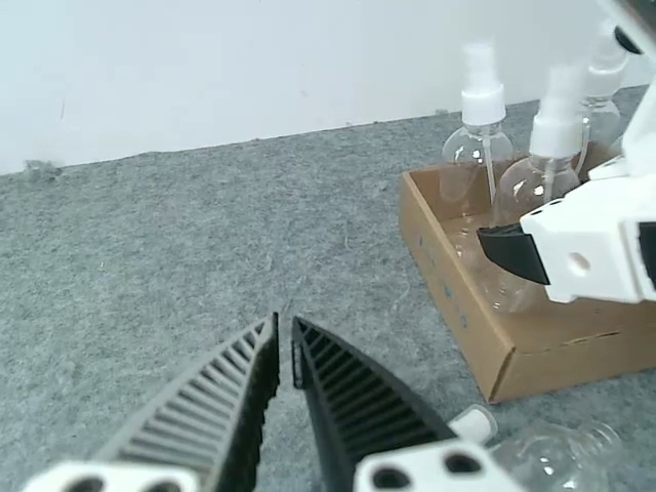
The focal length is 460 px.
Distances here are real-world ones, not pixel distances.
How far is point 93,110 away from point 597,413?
1.432ft

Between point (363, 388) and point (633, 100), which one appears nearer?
point (363, 388)

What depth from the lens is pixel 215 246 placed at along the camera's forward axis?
322 mm

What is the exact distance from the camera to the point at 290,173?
0.38 m

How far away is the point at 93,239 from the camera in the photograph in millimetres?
340

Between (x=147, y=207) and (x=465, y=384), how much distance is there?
0.26 metres

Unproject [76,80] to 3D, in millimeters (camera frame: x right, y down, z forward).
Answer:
(-213, -144, 395)

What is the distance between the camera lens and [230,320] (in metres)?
0.28

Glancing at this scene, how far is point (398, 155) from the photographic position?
1.266ft

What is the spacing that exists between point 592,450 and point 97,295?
0.29 meters

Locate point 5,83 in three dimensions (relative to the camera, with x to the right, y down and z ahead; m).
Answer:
(-0.271, -0.140, 0.389)

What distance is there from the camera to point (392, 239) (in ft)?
1.03

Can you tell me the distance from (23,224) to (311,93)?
26.1 centimetres

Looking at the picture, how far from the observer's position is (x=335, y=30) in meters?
0.39

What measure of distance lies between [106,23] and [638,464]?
1.479 ft

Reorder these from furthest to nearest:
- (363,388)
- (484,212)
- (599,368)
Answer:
1. (484,212)
2. (599,368)
3. (363,388)

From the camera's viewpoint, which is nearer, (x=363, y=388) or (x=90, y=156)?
(x=363, y=388)

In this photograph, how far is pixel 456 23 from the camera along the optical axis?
0.40 metres

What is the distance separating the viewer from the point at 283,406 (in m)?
0.24

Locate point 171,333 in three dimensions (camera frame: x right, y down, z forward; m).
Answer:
(-0.091, 0.050, 0.273)

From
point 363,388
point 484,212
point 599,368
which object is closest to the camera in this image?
point 363,388

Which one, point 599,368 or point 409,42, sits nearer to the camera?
point 599,368

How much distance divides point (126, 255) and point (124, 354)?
8.3 centimetres
